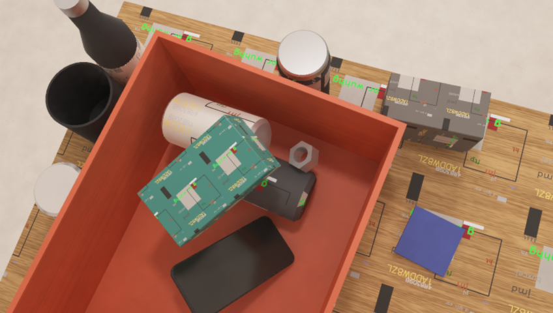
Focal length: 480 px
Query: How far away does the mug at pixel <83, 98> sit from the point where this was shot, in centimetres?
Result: 67.8
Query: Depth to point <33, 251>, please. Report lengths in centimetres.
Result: 67.3
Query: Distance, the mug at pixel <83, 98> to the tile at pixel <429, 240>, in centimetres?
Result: 51.5
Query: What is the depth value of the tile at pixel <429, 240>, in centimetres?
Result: 62.0
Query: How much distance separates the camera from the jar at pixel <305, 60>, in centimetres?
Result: 53.9
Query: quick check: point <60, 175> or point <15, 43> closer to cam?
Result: point <60, 175>
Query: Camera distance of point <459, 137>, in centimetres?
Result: 59.4
